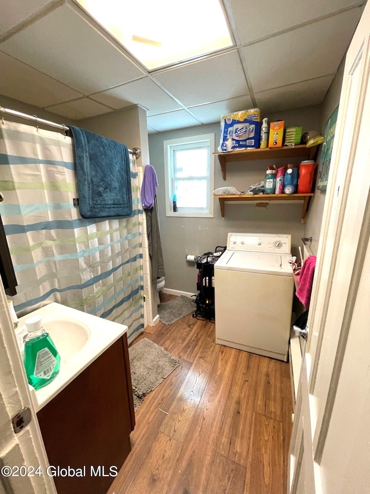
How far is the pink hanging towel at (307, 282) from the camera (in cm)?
122.4
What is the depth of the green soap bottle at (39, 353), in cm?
74.9
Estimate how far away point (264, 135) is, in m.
1.820
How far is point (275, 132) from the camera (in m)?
1.756
